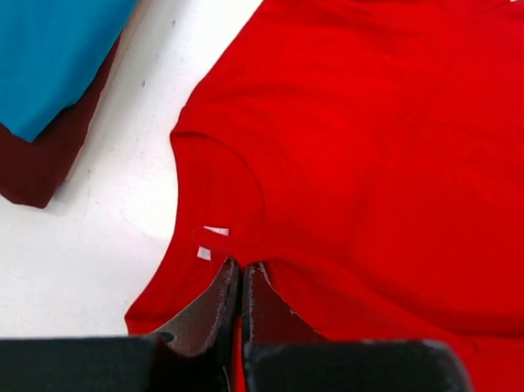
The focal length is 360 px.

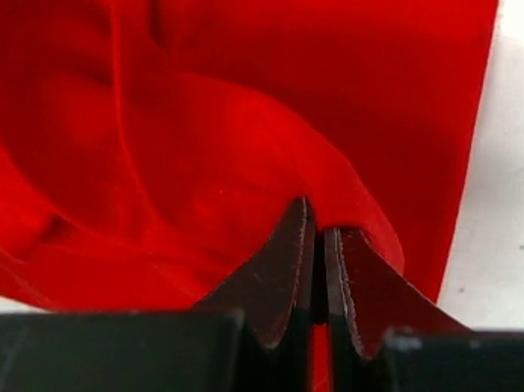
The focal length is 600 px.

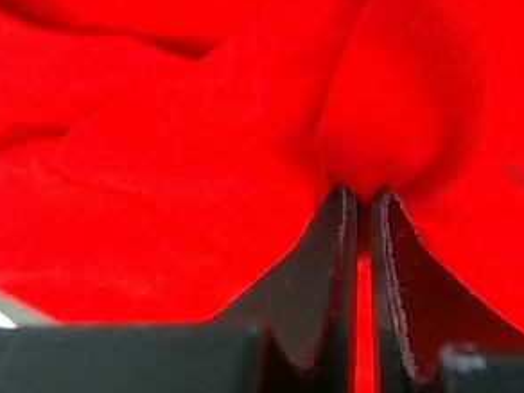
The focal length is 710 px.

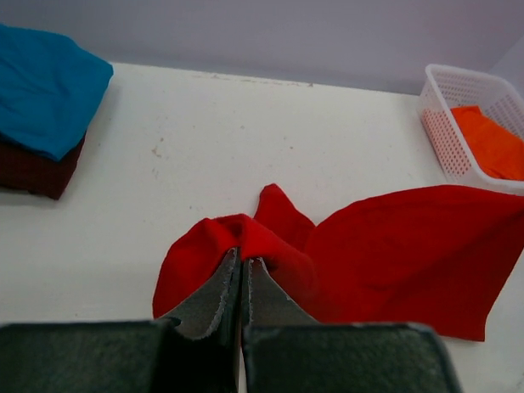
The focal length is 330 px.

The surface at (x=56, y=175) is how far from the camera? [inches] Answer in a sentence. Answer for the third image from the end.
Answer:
The surface at (x=56, y=175) appears at a camera distance of 7 in.
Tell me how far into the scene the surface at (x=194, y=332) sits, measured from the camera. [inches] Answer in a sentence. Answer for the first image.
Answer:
By my estimate, the surface at (x=194, y=332) is 3 in from the camera.
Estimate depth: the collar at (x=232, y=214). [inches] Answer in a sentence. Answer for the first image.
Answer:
The z-distance from the camera to the collar at (x=232, y=214) is 11 in.
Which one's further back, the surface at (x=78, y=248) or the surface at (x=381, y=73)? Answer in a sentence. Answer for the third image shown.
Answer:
As for the surface at (x=78, y=248) and the surface at (x=381, y=73), the farther away is the surface at (x=78, y=248).
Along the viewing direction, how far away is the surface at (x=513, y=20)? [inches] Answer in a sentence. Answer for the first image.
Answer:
The surface at (x=513, y=20) appears at a camera distance of 12 in.
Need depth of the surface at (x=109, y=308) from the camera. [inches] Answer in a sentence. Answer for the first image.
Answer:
Along the camera's viewing axis, the surface at (x=109, y=308) is 11 in out.
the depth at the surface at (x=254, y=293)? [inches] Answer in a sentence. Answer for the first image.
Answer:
By my estimate, the surface at (x=254, y=293) is 4 in from the camera.
